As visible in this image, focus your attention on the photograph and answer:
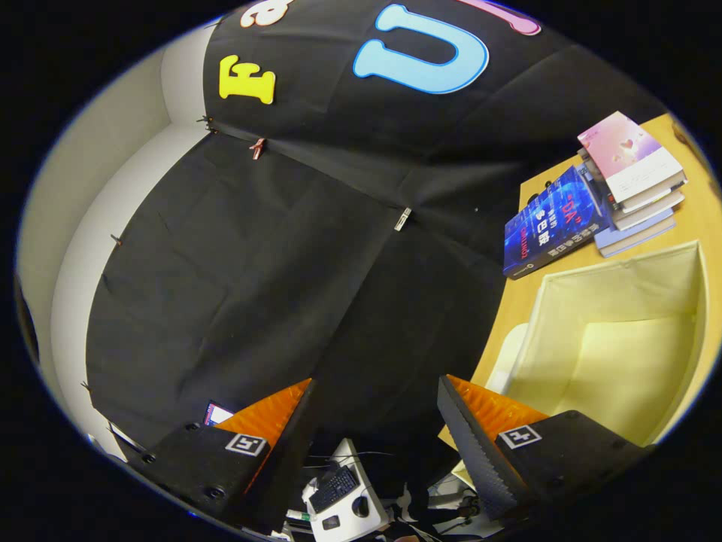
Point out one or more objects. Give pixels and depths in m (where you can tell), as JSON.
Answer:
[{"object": "blue book", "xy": [549, 226], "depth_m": 0.372}, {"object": "keyboard", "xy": [335, 489]}, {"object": "storage box", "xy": [613, 331]}, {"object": "wooden table", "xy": [699, 218]}]

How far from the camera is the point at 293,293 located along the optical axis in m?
0.831

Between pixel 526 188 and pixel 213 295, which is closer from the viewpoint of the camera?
pixel 526 188

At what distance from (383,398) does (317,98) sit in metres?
1.267

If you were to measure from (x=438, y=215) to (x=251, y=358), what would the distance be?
939 mm

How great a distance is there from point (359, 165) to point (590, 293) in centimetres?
91.9

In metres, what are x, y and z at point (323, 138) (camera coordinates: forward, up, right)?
(0.829, 0.591, -0.158)

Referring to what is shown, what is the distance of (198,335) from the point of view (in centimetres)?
72.6

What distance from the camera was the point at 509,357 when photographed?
387 mm

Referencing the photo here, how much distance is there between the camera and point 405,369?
0.853m

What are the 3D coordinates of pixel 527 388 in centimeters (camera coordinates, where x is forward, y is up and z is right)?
(19.3, -14.5, 17.8)

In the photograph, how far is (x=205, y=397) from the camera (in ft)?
2.170

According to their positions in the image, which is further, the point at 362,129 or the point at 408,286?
the point at 408,286

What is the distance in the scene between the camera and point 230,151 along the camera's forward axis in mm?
922

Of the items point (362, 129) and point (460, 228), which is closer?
point (362, 129)

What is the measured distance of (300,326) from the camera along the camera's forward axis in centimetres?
80.5

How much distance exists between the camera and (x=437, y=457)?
0.780 m

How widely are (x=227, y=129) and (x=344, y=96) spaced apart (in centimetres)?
69.4
